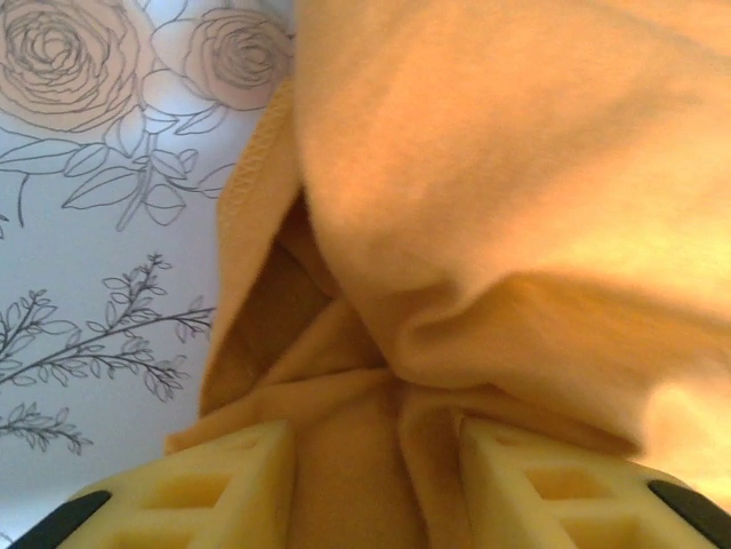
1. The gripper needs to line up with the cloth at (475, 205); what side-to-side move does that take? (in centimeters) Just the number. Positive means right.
+1.7
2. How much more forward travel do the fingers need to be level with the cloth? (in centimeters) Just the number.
0.7
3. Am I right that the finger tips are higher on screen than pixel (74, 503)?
yes
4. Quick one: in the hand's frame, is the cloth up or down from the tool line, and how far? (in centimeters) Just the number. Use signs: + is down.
-4.9
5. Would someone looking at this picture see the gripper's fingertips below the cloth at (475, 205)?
yes
